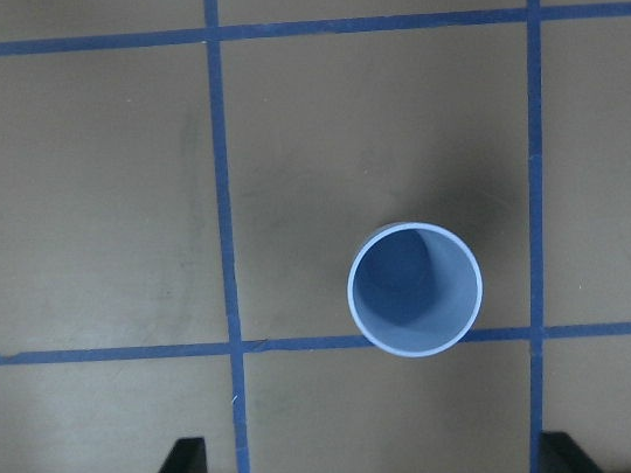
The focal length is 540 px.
1. The point at <469, 166>: more than 0.86 meters from the lens or not? Reply YES or NO.
NO.
2. From the camera, how far is the point at <226, 197>?
0.413 meters.
3. Less than 0.74 meters from the camera: is that where the point at <186, 99> is? Reply YES or NO.
YES.
